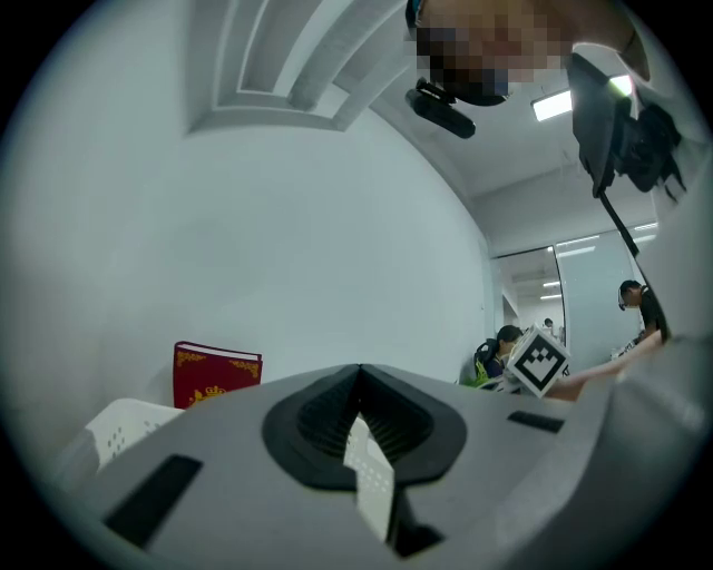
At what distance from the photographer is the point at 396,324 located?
0.69 metres

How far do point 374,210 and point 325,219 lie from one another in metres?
0.26

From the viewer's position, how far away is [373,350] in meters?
0.60

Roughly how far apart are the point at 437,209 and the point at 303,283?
44.81 inches

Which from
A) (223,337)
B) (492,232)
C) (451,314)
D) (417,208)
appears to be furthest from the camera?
(492,232)

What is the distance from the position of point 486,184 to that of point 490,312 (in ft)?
6.92

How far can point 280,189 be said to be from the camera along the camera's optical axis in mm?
452

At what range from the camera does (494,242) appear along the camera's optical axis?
235.6cm

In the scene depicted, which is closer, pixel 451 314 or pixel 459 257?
pixel 451 314

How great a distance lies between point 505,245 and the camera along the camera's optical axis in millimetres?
2255

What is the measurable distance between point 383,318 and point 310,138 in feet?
2.58

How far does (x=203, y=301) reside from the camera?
310 millimetres

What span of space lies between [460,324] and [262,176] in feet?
4.70

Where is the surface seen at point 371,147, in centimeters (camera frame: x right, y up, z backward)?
(7.4, 73.9, -75.4)

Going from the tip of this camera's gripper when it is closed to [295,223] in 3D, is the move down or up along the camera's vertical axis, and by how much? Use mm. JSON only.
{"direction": "up", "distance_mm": 239}

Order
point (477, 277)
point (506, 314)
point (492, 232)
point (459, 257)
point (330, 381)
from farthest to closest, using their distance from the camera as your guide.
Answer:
point (506, 314)
point (492, 232)
point (477, 277)
point (459, 257)
point (330, 381)

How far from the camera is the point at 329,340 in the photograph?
496 mm

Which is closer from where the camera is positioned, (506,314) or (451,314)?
(451,314)

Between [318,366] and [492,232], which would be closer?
[318,366]

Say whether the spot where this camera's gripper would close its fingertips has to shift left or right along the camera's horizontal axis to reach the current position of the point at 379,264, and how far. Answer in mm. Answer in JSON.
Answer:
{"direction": "right", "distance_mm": 78}

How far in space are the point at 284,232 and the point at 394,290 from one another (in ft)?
1.58

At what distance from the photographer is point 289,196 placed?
0.47 metres

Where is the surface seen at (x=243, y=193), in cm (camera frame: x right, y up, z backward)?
(-32.2, 25.8, -38.5)

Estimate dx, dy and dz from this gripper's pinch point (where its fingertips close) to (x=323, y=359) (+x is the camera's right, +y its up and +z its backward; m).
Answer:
(-0.111, -0.173, -0.366)

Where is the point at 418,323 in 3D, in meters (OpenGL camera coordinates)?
(0.296, -0.192, -0.784)

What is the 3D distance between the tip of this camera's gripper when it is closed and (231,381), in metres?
0.30

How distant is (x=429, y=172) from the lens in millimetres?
1192
